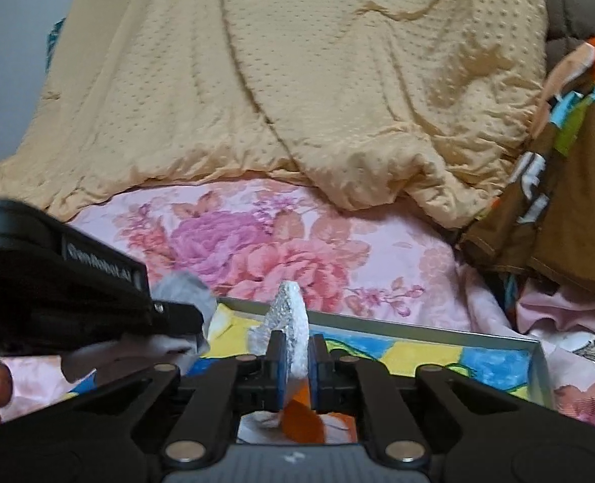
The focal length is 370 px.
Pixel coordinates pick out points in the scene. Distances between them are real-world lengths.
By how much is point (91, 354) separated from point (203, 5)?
2.729ft

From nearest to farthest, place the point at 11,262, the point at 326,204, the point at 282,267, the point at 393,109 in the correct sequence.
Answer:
the point at 11,262, the point at 282,267, the point at 326,204, the point at 393,109

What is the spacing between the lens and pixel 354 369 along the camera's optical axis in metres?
0.09

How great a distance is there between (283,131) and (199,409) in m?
0.54

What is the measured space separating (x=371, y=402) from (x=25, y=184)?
2.691 ft

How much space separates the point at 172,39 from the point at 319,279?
61.5 centimetres

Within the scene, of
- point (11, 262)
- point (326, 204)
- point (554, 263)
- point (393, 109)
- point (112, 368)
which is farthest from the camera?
point (393, 109)

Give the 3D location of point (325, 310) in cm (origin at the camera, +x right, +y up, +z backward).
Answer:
(3.3, -8.0, -43.1)

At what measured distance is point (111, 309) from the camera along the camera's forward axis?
5.76 inches

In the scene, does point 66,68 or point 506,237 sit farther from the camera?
point 66,68

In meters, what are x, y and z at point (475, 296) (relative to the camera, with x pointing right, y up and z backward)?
(0.211, -0.064, -0.408)

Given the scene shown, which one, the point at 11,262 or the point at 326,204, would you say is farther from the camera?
the point at 326,204

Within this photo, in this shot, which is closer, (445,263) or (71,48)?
(445,263)

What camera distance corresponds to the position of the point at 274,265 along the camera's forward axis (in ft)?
1.51

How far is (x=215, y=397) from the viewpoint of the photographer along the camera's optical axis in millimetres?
74

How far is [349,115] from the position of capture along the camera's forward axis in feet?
2.06

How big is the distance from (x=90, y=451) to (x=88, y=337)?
13.2 cm

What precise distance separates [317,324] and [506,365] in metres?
0.20

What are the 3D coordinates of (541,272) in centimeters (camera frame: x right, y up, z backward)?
(23.3, -2.9, -30.5)

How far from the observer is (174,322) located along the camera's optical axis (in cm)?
18.7

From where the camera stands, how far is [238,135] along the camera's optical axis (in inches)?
22.51

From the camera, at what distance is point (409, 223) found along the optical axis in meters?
0.51

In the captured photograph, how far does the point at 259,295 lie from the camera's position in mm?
442
